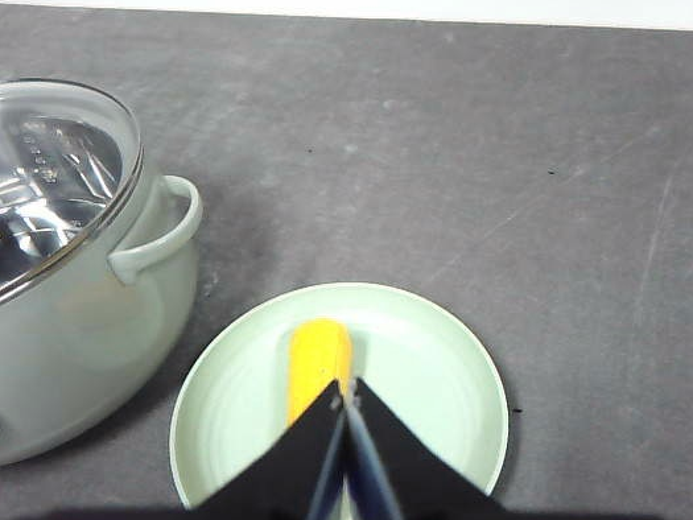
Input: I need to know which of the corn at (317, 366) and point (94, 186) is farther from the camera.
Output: Point (94, 186).
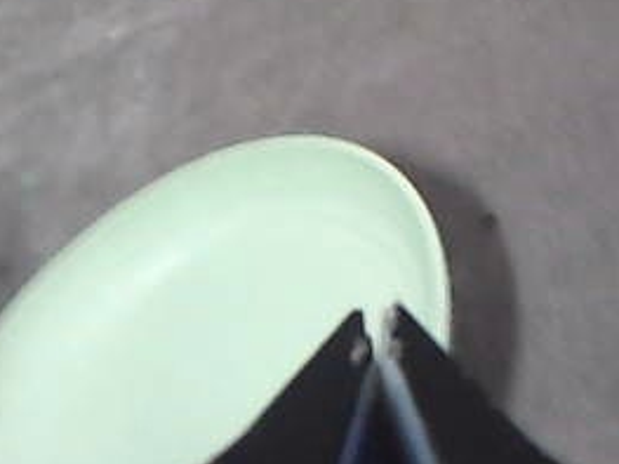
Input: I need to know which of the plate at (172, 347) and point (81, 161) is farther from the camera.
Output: Point (81, 161).
